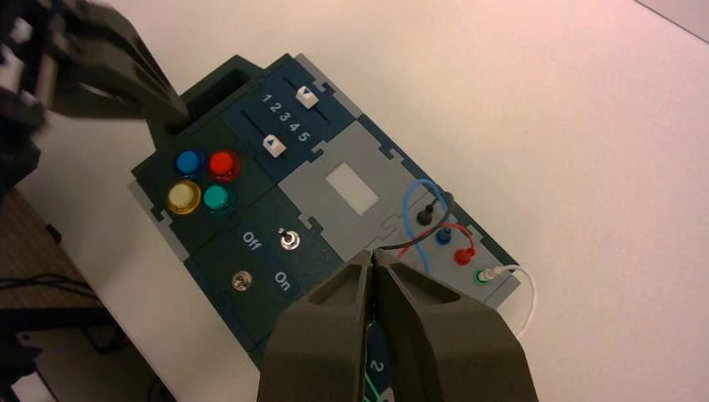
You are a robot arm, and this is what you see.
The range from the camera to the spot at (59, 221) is 427 mm.
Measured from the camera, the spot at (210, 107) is 383 mm away.
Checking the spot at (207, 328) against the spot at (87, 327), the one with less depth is the spot at (207, 328).
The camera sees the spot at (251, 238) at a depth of 317 mm.
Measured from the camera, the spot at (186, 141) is 348 mm away.
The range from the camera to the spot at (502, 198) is 401 mm.
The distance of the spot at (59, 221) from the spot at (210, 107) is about 241 mm.
